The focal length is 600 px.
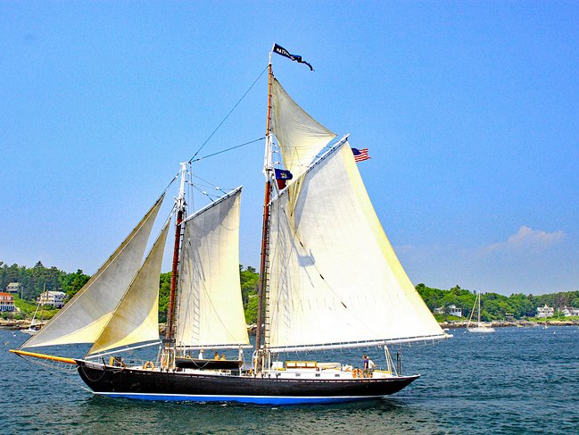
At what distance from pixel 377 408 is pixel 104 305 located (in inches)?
824

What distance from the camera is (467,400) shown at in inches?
1834

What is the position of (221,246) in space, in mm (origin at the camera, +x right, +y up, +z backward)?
(-5312, -2235, -47124)

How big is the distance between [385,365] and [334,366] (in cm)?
2902

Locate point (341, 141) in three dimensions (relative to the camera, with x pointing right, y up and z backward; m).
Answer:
(3.97, 5.82, -46.30)

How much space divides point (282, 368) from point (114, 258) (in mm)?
14840

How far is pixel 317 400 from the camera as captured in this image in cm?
4344

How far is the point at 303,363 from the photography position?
147ft

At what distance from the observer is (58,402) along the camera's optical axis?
44879mm

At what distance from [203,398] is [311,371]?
317 inches

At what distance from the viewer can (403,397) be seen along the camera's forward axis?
4756 centimetres

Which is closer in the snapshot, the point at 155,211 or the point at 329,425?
the point at 329,425

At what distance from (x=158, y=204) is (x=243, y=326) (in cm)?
1147

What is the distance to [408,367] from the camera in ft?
233

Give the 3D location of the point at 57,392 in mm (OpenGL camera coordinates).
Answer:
(-19239, -14501, -49730)

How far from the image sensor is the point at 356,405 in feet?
142

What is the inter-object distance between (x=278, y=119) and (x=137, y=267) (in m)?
15.8

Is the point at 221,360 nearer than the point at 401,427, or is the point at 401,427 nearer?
the point at 401,427

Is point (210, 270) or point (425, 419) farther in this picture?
point (210, 270)

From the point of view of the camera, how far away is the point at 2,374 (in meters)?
61.2

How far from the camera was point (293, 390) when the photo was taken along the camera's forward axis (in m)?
43.0
